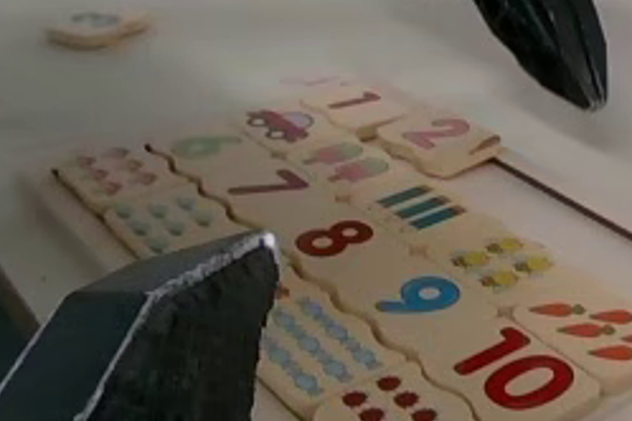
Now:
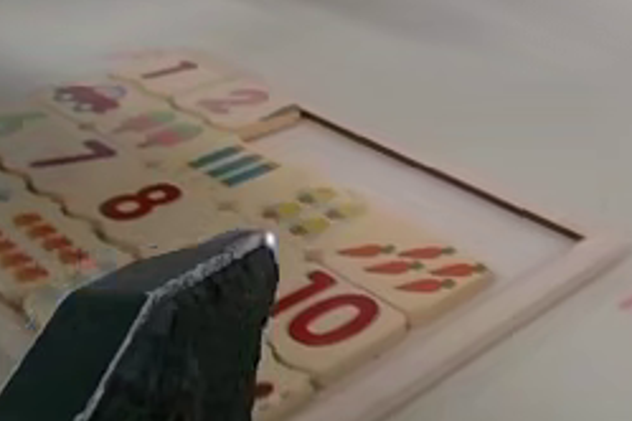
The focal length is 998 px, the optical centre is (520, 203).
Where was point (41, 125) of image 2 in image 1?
[237, 150]
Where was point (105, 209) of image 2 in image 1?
[300, 243]
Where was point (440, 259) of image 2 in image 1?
[631, 326]
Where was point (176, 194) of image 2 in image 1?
[367, 232]
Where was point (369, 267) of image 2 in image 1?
[561, 328]
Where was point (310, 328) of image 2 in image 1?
[507, 389]
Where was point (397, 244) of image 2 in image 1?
[586, 305]
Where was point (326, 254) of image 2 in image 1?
[517, 311]
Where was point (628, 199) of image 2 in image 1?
out of view
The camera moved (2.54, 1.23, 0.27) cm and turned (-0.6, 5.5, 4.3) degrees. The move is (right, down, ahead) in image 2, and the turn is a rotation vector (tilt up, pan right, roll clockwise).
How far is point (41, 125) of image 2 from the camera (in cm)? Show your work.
Same point in image 1: (237, 150)
Lens distortion: small
With the camera's turn undone = (237, 150) rotated by (0.6, -5.5, -4.3) degrees = (126, 163)
Shift in x = 126 - 41 = 85 px
Pixels from centre = 126 - 520 = -394 px
Depth = (focal length · move right - pixels from centre · move ahead) / shift = (998 · 2.54 - (-394) · 0.27) / 85 = (2534.92 - (-106.38)) / 85 = 2641.3 / 85 = 31.1 cm
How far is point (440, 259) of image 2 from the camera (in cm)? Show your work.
Same point in image 1: (631, 326)
Lens distortion: small
With the camera's turn undone = (631, 326) rotated by (0.6, -5.5, -4.3) degrees = (543, 310)
Shift in x = 543 - 440 = 103 px
Pixels from centre = 543 - 520 = 23 px
Depth = (focal length · move right - pixels from centre · move ahead) / shift = (998 · 2.54 - 23 · 0.27) / 103 = (2534.92 - 6.21) / 103 = 2528.71 / 103 = 24.6 cm
